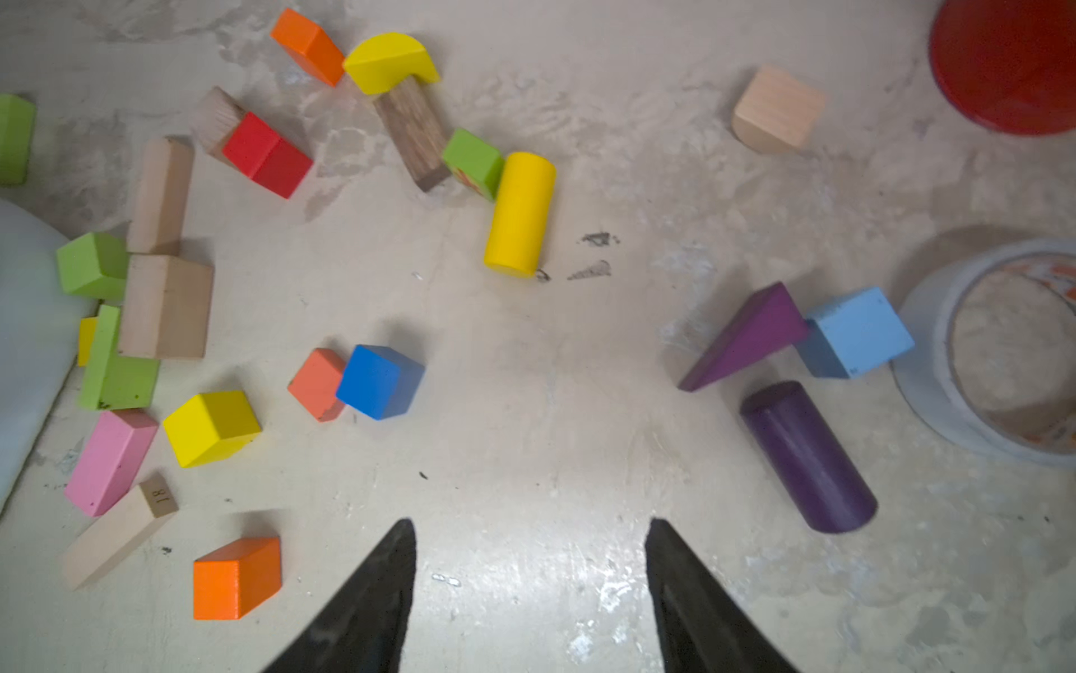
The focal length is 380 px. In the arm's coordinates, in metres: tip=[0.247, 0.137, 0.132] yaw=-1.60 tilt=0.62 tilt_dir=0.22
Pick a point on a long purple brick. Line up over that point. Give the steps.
Long purple brick: pixel (768, 326)
Going straight down, the gripper lands at: (570, 460)
Gap right in the image ≈ 0.094 m
Gap up in the image ≈ 0.066 m
Image right, in the arm's axes = (cos(yaw), sin(yaw)) = (cos(-1.60), sin(-1.60)) = (-0.029, -1.000)
Image up, in the arm's axes = (-sin(yaw), cos(yaw)) = (1.000, -0.029)
Move = gap right × image right + gap up × image up = 0.094 × (-0.029, -1.000) + 0.066 × (1.000, -0.029) = (0.063, -0.096) m
New position = tip + move = (0.247, 0.137) + (0.063, -0.096) = (0.310, 0.041) m
Length of the move = √(0.063² + (-0.096)²) = 0.115 m
Lined up before moving (within 0.02 m)? 0.115 ≥ 0.02, so no
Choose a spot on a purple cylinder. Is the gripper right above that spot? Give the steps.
Purple cylinder: pixel (831, 494)
Going straight down, the gripper lands at: (570, 460)
Gap right in the image ≈ 0.120 m
Gap up in the image ≈ -0.004 m
Image right, in the arm's axes = (cos(yaw), sin(yaw)) = (cos(-1.60), sin(-1.60)) = (-0.029, -1.000)
Image up, in the arm's axes = (-sin(yaw), cos(yaw)) = (1.000, -0.029)
Move = gap right × image right + gap up × image up = 0.120 × (-0.029, -1.000) + (-0.004) × (1.000, -0.029) = (-0.007, -0.120) m
New position = tip + move = (0.247, 0.137) + (-0.007, -0.120) = (0.240, 0.017) m
Length of the move = √((-0.007)² + (-0.120)²) = 0.120 m
Lined up (within 0.02 m)? 0.120 ≥ 0.02, so no
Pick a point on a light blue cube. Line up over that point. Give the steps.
Light blue cube: pixel (857, 337)
Going straight down, the gripper lands at: (570, 460)
Gap right in the image ≈ 0.131 m
Gap up in the image ≈ 0.061 m
Image right, in the arm's axes = (cos(yaw), sin(yaw)) = (cos(-1.60), sin(-1.60)) = (-0.029, -1.000)
Image up, in the arm's axes = (-sin(yaw), cos(yaw)) = (1.000, -0.029)
Move = gap right × image right + gap up × image up = 0.131 × (-0.029, -1.000) + 0.061 × (1.000, -0.029) = (0.057, -0.133) m
New position = tip + move = (0.247, 0.137) + (0.057, -0.133) = (0.304, 0.004) m
Length of the move = √(0.057² + (-0.133)²) = 0.145 m
Lined up before moving (within 0.02 m)? 0.145 ≥ 0.02, so no
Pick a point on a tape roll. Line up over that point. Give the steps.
Tape roll: pixel (954, 416)
Going straight down, the gripper lands at: (570, 460)
Gap right in the image ≈ 0.174 m
Gap up in the image ≈ 0.028 m
Image right, in the arm's axes = (cos(yaw), sin(yaw)) = (cos(-1.60), sin(-1.60)) = (-0.029, -1.000)
Image up, in the arm's axes = (-sin(yaw), cos(yaw)) = (1.000, -0.029)
Move = gap right × image right + gap up × image up = 0.174 × (-0.029, -1.000) + 0.028 × (1.000, -0.029) = (0.023, -0.175) m
New position = tip + move = (0.247, 0.137) + (0.023, -0.175) = (0.270, -0.038) m
Length of the move = √(0.023² + (-0.175)²) = 0.177 m
Lined up before moving (within 0.02 m)? 0.177 ≥ 0.02, so no
